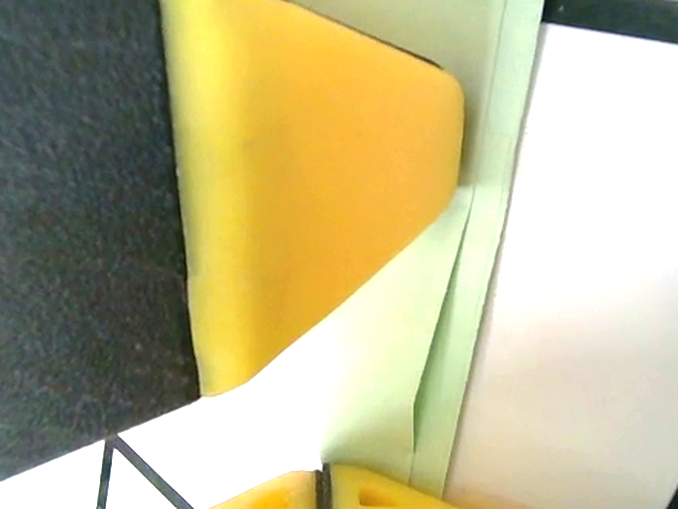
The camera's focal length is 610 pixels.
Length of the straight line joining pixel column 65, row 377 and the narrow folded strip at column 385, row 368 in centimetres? 4.8
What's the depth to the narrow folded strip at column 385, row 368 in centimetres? 8.5
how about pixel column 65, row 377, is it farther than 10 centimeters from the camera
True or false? False
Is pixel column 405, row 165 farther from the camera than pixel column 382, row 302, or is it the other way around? pixel column 382, row 302
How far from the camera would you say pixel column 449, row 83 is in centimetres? 6.6
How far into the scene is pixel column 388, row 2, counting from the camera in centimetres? 8.1
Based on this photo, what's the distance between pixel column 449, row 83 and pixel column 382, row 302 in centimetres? 3.2
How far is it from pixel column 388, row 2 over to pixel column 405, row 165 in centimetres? 3.1
